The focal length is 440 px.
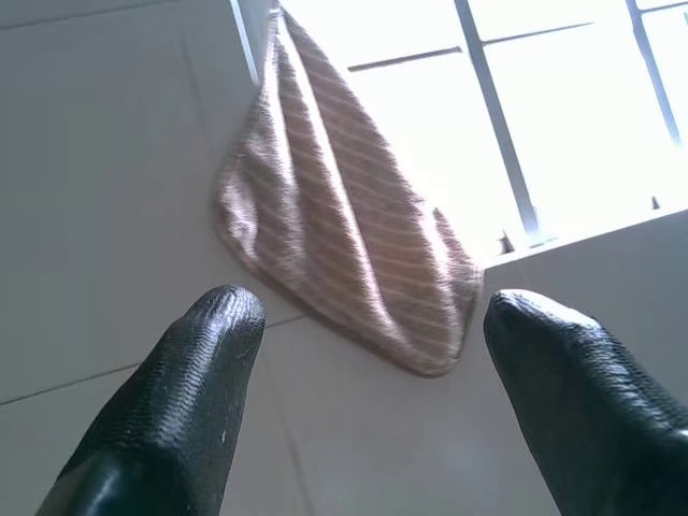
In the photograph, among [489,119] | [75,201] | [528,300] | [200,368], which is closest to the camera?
[200,368]

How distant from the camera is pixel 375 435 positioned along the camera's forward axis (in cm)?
30.9

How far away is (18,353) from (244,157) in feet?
0.643

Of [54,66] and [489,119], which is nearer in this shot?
[54,66]

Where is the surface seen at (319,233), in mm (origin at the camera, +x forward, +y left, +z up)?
(304, 21, 16)

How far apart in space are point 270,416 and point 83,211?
0.190 metres

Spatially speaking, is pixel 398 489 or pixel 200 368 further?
pixel 398 489

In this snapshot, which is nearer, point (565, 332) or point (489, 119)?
point (565, 332)

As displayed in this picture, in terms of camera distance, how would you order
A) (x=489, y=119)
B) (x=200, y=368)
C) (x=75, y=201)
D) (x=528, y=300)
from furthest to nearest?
1. (x=489, y=119)
2. (x=75, y=201)
3. (x=528, y=300)
4. (x=200, y=368)

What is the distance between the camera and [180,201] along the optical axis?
0.304 m

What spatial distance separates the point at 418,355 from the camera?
0.971 feet

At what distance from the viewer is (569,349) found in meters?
0.071

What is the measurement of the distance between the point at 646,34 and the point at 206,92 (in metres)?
0.456

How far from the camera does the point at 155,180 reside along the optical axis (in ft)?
0.995

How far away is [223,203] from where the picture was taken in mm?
282

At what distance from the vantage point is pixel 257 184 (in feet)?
0.978

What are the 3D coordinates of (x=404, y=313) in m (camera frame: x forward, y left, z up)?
(0.302, -0.038, -0.039)

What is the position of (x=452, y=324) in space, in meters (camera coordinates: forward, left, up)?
(0.302, -0.071, -0.046)

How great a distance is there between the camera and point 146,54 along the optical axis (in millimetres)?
312

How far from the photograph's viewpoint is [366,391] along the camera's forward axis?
0.309 meters

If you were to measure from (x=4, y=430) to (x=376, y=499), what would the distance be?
0.248 m

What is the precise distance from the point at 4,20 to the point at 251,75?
17.2 centimetres

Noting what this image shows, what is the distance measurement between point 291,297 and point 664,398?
0.249 m
